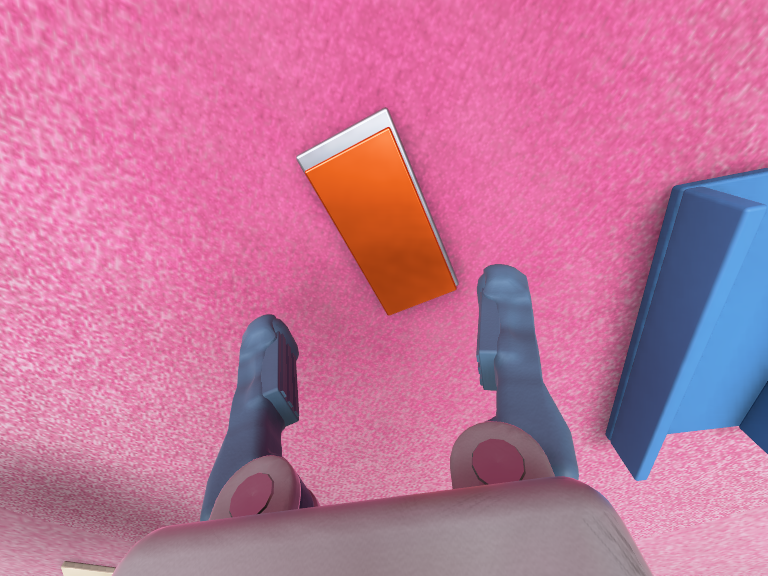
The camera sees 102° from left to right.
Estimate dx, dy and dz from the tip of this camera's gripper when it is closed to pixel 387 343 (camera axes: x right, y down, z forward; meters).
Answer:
(0.004, 0.033, 0.118)

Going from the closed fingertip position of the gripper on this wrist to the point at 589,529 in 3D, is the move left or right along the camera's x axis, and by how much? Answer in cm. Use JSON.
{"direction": "right", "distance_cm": 2.4}

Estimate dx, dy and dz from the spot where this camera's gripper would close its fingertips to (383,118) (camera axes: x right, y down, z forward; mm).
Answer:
(1, -95, 34)

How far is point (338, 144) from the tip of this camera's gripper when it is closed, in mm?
96

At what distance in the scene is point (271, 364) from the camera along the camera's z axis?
3.95 inches

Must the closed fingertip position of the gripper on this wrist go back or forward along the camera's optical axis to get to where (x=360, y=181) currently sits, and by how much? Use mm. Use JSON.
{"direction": "forward", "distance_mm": 43}

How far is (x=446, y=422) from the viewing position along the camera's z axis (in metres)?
0.292

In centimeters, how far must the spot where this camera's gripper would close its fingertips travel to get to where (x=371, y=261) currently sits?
7.3

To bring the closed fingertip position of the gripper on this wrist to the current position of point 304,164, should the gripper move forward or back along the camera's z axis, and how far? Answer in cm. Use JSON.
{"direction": "forward", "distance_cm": 4.5}

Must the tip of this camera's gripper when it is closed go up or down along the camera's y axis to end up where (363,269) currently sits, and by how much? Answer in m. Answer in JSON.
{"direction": "up", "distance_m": 0.021}

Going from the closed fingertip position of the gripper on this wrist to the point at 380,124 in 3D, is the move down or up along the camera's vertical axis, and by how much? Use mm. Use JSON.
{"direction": "up", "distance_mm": 92}

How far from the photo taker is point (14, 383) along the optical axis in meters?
0.263

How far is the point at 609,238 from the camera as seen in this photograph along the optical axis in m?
0.195

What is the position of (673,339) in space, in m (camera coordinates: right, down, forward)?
(0.182, 0.032, 0.196)

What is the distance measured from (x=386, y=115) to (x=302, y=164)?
5.1 cm

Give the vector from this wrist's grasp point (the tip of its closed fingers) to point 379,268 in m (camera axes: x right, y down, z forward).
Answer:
(-0.002, -0.022, 0.071)

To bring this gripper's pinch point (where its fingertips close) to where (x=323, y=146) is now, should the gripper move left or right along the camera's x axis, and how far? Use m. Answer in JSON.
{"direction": "left", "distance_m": 0.031}

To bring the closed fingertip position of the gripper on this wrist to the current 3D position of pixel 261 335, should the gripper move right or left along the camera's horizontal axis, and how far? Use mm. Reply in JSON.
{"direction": "left", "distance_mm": 43}
